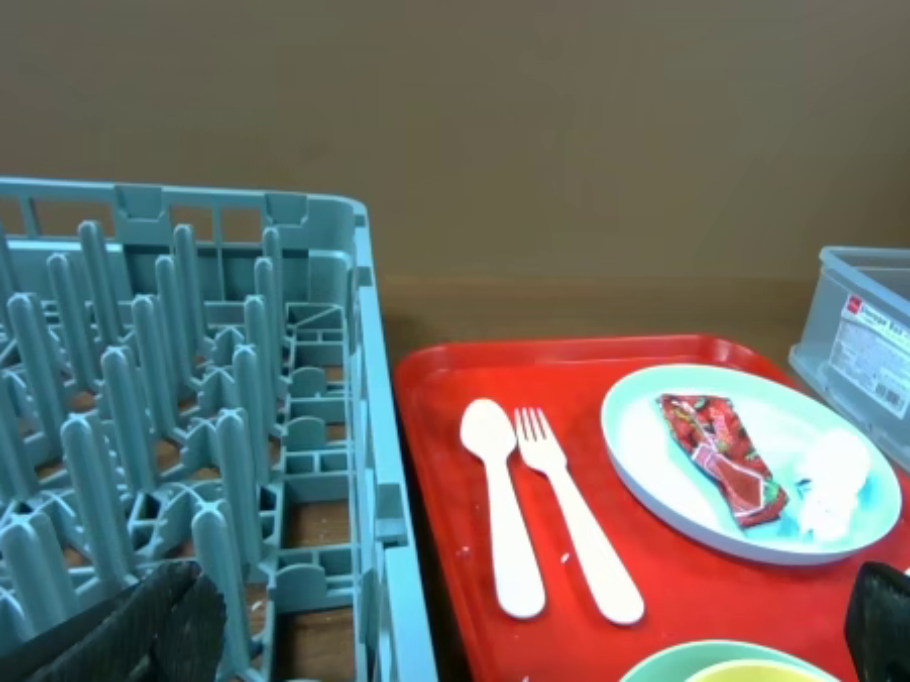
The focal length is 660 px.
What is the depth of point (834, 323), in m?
0.496
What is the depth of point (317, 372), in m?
0.405
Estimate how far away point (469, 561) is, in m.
0.320
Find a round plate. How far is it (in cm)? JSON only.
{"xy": [787, 420], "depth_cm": 46.4}
